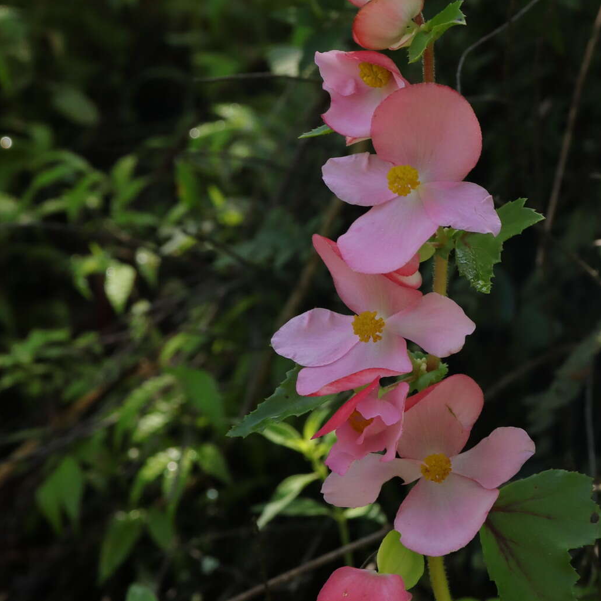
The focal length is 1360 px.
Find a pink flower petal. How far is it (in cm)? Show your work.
Position in the image: (356, 366)
Opposite edges: (296, 388), (406, 348)
Apparent size = sqrt((406 - 296)**2 + (388 - 348)**2) = 117 px
Actual size ~ 2.9 cm
Depth = focal length * actual size / apparent size = 1360 * 2.9 / 117 = 33.7 cm
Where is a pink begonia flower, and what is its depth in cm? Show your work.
Position in the image: (440, 469)
Opposite edges: (339, 506), (513, 426)
Apparent size = sqrt((513 - 339)**2 + (506 - 426)**2) = 192 px
Actual size ~ 4.9 cm
Depth = focal length * actual size / apparent size = 1360 * 4.9 / 192 = 34.7 cm
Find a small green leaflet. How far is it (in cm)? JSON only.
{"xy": [545, 557], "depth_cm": 34.4}
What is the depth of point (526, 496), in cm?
35.5
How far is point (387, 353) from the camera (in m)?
0.337
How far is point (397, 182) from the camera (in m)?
0.340
